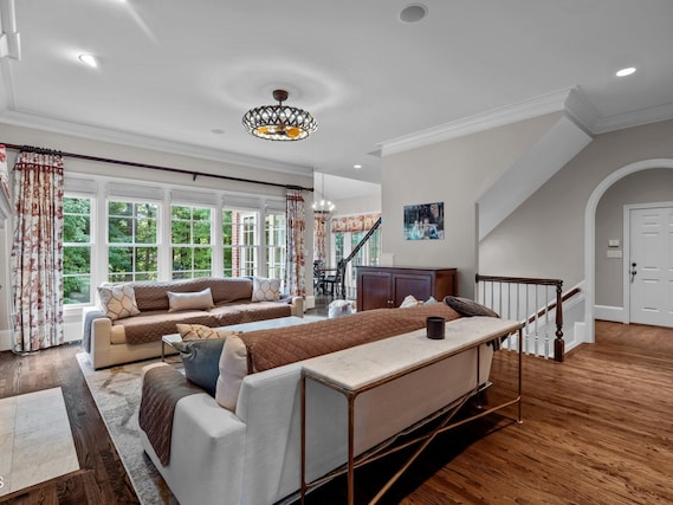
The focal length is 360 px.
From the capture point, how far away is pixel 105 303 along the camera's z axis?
411 centimetres

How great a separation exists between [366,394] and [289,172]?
18.2 feet

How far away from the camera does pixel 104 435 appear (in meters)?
2.41

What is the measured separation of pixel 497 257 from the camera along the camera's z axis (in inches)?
239

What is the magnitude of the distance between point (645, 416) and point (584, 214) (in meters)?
3.10

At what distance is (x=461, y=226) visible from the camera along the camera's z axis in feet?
15.4

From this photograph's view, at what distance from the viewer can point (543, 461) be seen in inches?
80.4

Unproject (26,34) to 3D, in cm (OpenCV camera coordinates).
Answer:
(-235, -165, 275)

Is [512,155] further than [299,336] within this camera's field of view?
Yes

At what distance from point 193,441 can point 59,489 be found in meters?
1.02

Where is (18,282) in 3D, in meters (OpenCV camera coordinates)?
(-3.74, 0.35, 4.26)

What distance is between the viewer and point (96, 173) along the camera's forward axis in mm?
4908

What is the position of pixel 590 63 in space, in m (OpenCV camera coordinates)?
(2.24, -1.66, 3.09)

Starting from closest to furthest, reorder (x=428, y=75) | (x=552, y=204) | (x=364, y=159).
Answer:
1. (x=428, y=75)
2. (x=552, y=204)
3. (x=364, y=159)

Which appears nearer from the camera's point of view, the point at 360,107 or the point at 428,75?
the point at 428,75

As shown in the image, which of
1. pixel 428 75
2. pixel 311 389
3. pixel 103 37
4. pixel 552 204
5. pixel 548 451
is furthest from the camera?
pixel 552 204

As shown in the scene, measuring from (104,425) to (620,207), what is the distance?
7.20m

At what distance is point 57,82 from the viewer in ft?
11.5

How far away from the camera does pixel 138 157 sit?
523 cm

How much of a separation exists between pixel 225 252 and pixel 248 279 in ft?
2.96

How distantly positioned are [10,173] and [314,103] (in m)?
3.74

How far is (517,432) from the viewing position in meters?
2.38

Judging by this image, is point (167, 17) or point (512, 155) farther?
point (512, 155)
